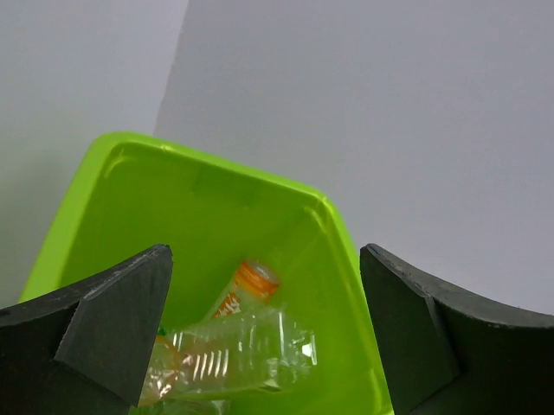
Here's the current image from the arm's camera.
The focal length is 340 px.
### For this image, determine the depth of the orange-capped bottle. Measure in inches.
17.9

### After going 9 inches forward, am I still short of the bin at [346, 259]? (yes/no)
no

